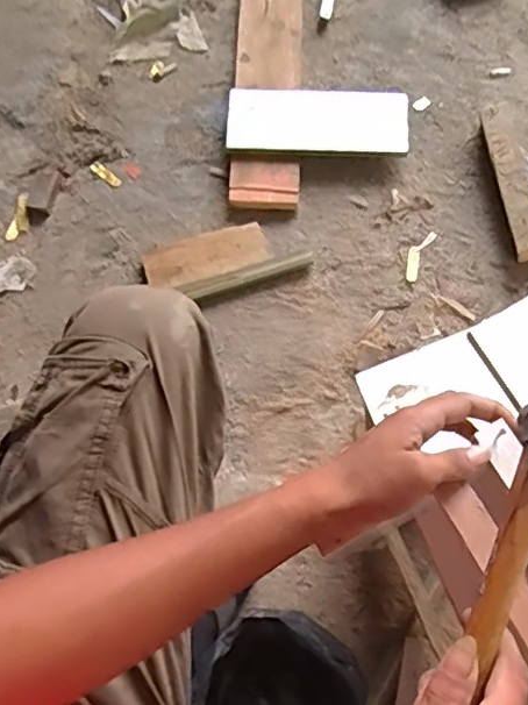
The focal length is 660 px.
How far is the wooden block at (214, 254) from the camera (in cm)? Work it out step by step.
Edges: (143, 272), (266, 238)
True size: about 18.0 cm
Apparent size = sqrt((266 - 143)^2 + (272 - 238)^2) = 128 px
Distance = focal length * true size / apparent size = 660 * 18.0 / 128 = 92.8 cm
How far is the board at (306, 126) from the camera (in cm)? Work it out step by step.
Edges: (225, 120), (408, 123)
True size: about 26.9 cm
Apparent size = sqrt((408 - 225)^2 + (123 - 120)^2) = 183 px
Distance = focal length * true size / apparent size = 660 * 26.9 / 183 = 97.0 cm
